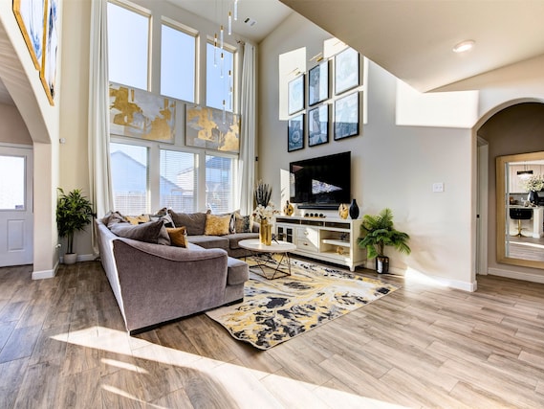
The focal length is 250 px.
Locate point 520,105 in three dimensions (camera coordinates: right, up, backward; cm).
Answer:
(354, 140, -359)

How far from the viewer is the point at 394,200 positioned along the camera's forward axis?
388 cm

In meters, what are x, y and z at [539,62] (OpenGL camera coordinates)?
(2.80, 1.48, -2.63)

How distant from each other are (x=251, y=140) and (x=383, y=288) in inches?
188

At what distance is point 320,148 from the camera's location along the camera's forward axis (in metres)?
5.11

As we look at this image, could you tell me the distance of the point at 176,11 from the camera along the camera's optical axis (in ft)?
18.4

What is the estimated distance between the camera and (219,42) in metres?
6.18

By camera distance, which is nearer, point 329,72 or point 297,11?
point 297,11

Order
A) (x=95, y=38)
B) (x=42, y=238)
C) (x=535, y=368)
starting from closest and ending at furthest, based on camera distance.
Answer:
(x=535, y=368), (x=42, y=238), (x=95, y=38)

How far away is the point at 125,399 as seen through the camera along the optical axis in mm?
1387

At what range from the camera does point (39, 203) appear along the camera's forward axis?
365 cm

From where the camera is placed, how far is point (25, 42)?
2.00m

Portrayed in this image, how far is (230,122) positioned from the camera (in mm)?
6388

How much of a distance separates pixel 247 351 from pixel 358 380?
766 millimetres

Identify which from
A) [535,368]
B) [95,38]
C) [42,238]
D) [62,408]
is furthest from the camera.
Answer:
[95,38]

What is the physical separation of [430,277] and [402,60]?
2.74 meters

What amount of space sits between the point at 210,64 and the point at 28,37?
4.64 m

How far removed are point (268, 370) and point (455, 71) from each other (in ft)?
11.8

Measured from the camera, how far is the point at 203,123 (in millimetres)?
5923

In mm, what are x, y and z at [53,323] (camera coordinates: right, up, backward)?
(-1932, -1045, -2255)

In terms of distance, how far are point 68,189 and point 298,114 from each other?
4.70m

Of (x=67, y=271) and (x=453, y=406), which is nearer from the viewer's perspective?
(x=453, y=406)

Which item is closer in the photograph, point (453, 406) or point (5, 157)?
point (453, 406)
